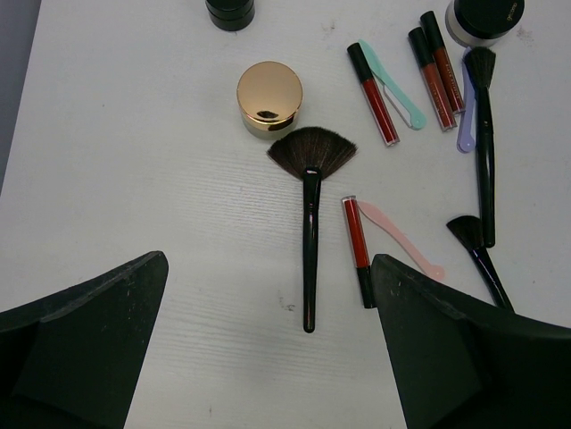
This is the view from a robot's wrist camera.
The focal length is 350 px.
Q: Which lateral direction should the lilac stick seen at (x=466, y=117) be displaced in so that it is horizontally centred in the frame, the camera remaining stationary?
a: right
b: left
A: b
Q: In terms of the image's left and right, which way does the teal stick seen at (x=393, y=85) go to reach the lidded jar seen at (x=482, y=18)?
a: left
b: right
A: b
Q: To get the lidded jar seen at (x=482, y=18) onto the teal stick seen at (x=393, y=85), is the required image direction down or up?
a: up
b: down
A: b
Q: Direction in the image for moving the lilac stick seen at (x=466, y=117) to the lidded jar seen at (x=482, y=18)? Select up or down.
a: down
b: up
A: b
